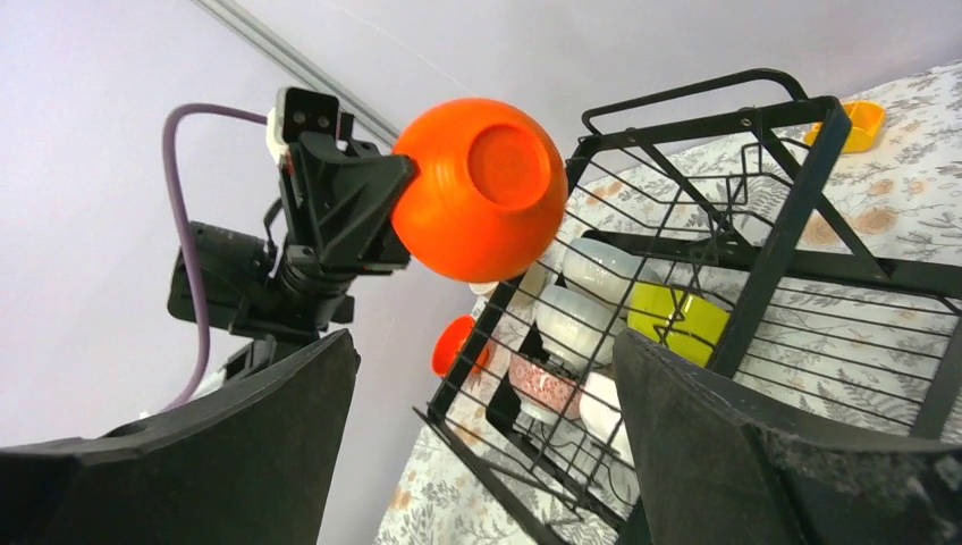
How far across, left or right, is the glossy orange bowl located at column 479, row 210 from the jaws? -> 0.1 in left
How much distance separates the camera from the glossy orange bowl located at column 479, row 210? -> about 9.8 in
